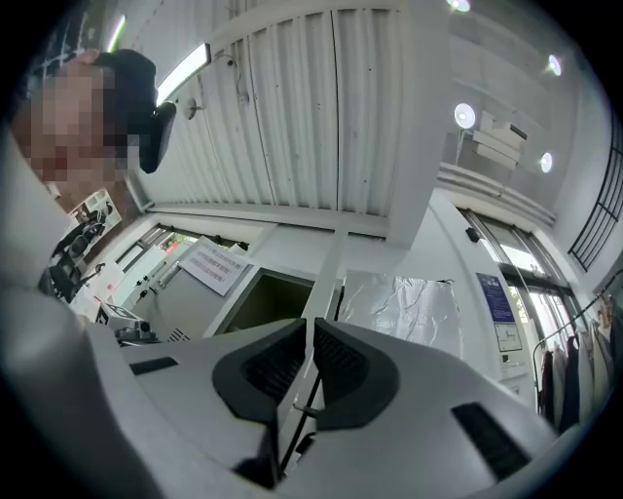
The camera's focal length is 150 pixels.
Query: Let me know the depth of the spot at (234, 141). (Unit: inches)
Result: 50.4 inches.
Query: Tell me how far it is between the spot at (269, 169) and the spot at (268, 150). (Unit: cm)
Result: 18.9 centimeters.
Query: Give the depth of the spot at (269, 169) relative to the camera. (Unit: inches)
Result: 54.8 inches.
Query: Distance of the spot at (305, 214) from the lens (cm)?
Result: 147.0 centimeters.
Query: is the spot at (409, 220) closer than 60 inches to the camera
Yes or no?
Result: Yes.
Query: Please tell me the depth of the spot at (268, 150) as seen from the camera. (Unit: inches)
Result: 49.8 inches.
